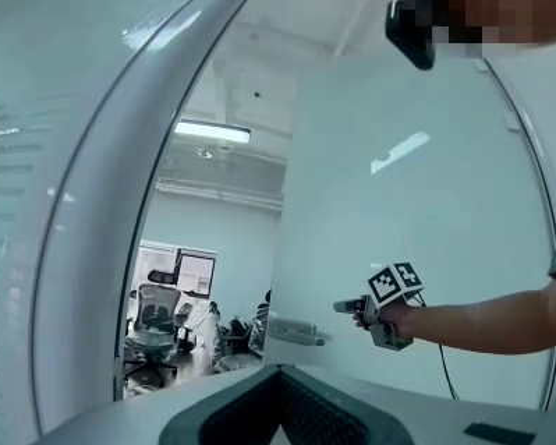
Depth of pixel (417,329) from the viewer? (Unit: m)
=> about 0.321 m
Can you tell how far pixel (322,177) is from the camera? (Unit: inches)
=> about 31.6 in
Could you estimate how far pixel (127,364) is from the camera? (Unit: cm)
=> about 183.4 cm
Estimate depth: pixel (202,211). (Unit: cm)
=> about 394.7 cm
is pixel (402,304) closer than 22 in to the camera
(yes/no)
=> yes
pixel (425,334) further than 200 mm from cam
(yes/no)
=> yes
